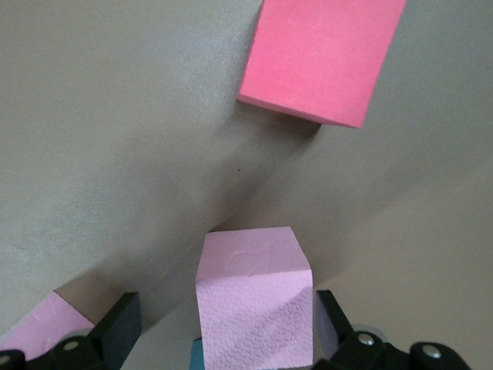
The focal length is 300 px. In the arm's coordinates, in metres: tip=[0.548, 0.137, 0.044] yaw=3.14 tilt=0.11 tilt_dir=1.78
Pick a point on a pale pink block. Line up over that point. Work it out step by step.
Pale pink block: at (254, 301)
Going straight down, the gripper lands at: (228, 294)
Offset right in the image ≈ 0.014 m
Offset up in the image ≈ 0.004 m
Image right, in the arm's axes = (cos(yaw), sin(yaw)) = (cos(3.14), sin(3.14)) = (-1.000, 0.002)
Image up, in the arm's axes = (-sin(yaw), cos(yaw)) = (-0.002, -1.000)
Move = offset right × image right + offset up × image up = 0.014 × (-1.000, 0.002) + 0.004 × (-0.002, -1.000) = (-0.014, -0.004) m
New position = tip + move = (0.548, 0.137) + (-0.014, -0.004) = (0.534, 0.133) m
Distance to move = √((-0.014)² + (-0.004)²) = 0.015 m
Lined up to begin with (within 0.02 m)? 0.015 < 0.02, so yes
